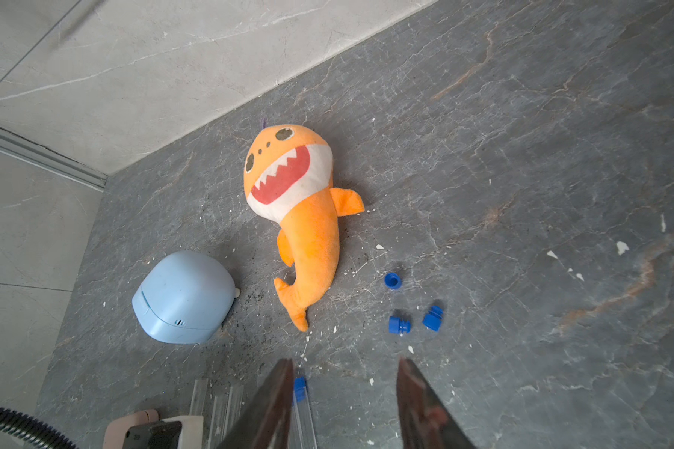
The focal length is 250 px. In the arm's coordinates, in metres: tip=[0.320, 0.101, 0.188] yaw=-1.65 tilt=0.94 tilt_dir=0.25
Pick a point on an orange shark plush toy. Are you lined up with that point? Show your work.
Orange shark plush toy: at (308, 234)
Going straight down, the gripper lands at: (421, 353)
Offset right in the picture ≈ -0.098 m
Offset up in the picture ≈ 0.107 m
Picture right, in the arm's axes = (cos(yaw), sin(yaw)) = (cos(-1.65), sin(-1.65)) = (-0.079, -0.997)
Picture up, in the arm's axes = (-sin(yaw), cos(yaw)) = (0.997, -0.079)
Move = offset right * picture right + offset up * picture up = -0.098 * (-0.079, -0.997) + 0.107 * (0.997, -0.079) = (0.114, 0.089) m
New position = tip + move = (0.320, 0.101) + (0.114, 0.089) = (0.434, 0.190) m
Distance to move = sqrt(0.114^2 + 0.089^2) = 0.145 m
Lined up (within 0.02 m)? 0.145 >= 0.02, so no
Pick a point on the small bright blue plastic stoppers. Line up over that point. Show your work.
Small bright blue plastic stoppers: at (398, 324)
Going straight down, the gripper lands at: (421, 353)
Offset right in the picture ≈ -0.017 m
Offset up in the picture ≈ 0.024 m
Picture right, in the arm's axes = (cos(yaw), sin(yaw)) = (cos(-1.65), sin(-1.65)) = (-0.079, -0.997)
Picture up, in the arm's axes = (-sin(yaw), cos(yaw)) = (0.997, -0.079)
Move = offset right * picture right + offset up * picture up = -0.017 * (-0.079, -0.997) + 0.024 * (0.997, -0.079) = (0.025, 0.015) m
New position = tip + move = (0.320, 0.101) + (0.025, 0.015) = (0.345, 0.116) m
Distance to move = sqrt(0.025^2 + 0.015^2) = 0.029 m
Lined up already (within 0.02 m)? 0.029 >= 0.02, so no
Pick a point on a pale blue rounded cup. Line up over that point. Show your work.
Pale blue rounded cup: at (183, 296)
Going straight down, the gripper lands at: (421, 353)
Offset right in the picture ≈ -0.244 m
Offset up in the picture ≈ 0.051 m
Picture right, in the arm's axes = (cos(yaw), sin(yaw)) = (cos(-1.65), sin(-1.65)) = (-0.079, -0.997)
Picture up, in the arm's axes = (-sin(yaw), cos(yaw)) = (0.997, -0.079)
Move = offset right * picture right + offset up * picture up = -0.244 * (-0.079, -0.997) + 0.051 * (0.997, -0.079) = (0.070, 0.239) m
New position = tip + move = (0.320, 0.101) + (0.070, 0.239) = (0.390, 0.340) m
Distance to move = sqrt(0.070^2 + 0.239^2) = 0.249 m
Lined up already (within 0.02 m)? 0.249 >= 0.02, so no
